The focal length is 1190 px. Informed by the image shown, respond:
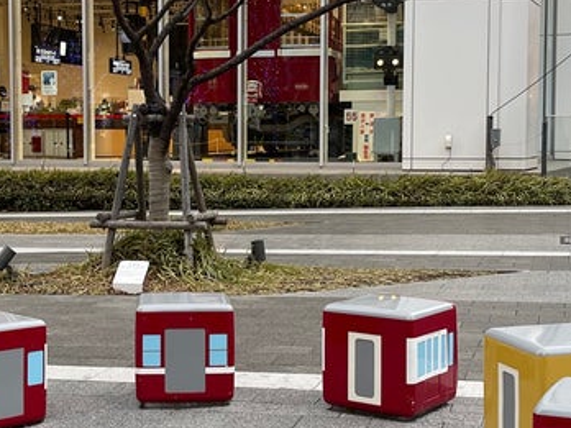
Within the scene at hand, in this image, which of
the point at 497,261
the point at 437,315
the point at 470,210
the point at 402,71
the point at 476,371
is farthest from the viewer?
the point at 402,71

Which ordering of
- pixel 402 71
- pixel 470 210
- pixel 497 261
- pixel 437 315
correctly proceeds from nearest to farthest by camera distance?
pixel 437 315 < pixel 497 261 < pixel 470 210 < pixel 402 71

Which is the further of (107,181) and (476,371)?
(107,181)

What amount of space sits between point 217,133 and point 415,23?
485 centimetres

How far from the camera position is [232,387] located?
6.66m

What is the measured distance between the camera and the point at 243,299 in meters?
10.7

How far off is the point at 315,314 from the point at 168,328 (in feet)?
11.6

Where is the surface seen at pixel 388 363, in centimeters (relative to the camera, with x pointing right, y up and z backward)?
(53, -77, -619)

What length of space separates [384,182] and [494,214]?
2711 millimetres

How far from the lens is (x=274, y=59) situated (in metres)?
24.3

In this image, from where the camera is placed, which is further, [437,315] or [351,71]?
[351,71]

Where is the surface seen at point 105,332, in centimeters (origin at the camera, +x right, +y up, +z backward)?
(-137, -90, -907)

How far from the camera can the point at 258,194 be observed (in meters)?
21.0

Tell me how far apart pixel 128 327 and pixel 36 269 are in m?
3.80

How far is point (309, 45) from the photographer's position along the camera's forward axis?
24153 millimetres

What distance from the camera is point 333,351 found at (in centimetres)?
644

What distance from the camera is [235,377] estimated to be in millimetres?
7386

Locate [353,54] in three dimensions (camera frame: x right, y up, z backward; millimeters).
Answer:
(1353, 3173, -23926)

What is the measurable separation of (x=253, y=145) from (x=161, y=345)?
1824 centimetres

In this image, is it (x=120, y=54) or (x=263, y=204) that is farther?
(x=120, y=54)

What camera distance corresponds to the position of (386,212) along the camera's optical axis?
19.9 meters

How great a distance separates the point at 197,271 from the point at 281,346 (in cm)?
289

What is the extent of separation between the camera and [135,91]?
2529 cm
